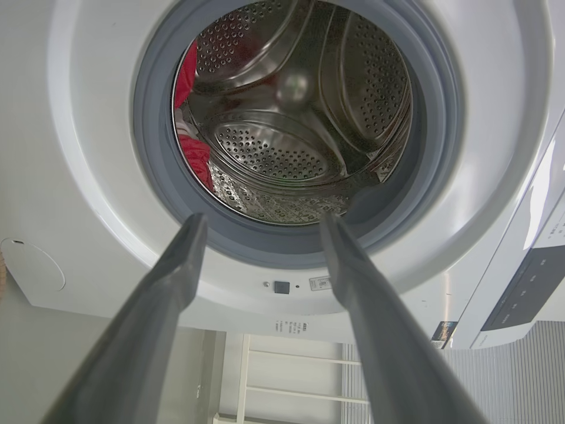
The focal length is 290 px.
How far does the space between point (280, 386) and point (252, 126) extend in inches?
86.11

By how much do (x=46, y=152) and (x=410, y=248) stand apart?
450 mm

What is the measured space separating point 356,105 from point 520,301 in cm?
45.3

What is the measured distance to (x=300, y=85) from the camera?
62.7 cm

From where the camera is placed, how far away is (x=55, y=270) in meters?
0.430

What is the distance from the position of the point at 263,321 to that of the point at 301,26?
0.547 m

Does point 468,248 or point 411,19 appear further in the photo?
point 468,248

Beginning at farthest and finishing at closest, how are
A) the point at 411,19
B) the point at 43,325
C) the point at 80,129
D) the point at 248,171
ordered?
the point at 248,171 > the point at 43,325 > the point at 80,129 > the point at 411,19

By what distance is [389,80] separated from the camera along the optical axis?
1.953 ft

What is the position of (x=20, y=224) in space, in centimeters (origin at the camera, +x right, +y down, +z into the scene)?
(-36.8, 1.7, 38.5)

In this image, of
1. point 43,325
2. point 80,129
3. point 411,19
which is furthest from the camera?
point 43,325

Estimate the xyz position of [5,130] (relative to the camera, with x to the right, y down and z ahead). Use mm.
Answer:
(-317, -93, 307)

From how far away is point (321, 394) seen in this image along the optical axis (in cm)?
228.3

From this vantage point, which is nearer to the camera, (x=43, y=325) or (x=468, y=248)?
(x=468, y=248)

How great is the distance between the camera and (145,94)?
29.5 cm

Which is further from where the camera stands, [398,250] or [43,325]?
[43,325]

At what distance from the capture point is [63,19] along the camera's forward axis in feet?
0.821

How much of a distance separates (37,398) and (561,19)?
3.036 feet

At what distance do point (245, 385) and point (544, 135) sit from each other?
2279mm

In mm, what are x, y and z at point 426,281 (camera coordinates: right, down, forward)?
(181, 87, 376)

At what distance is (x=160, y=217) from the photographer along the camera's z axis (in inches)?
15.02

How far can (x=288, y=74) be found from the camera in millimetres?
617

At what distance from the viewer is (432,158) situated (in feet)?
1.001
